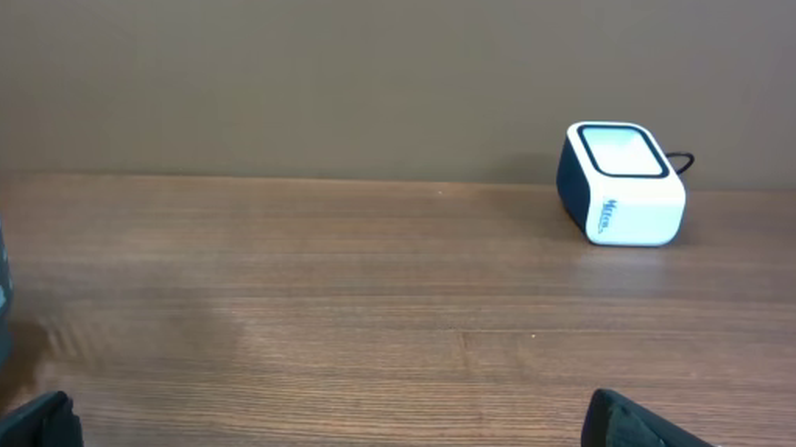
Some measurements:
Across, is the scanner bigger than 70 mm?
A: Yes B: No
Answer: A
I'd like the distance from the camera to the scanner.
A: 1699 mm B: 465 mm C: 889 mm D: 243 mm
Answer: B
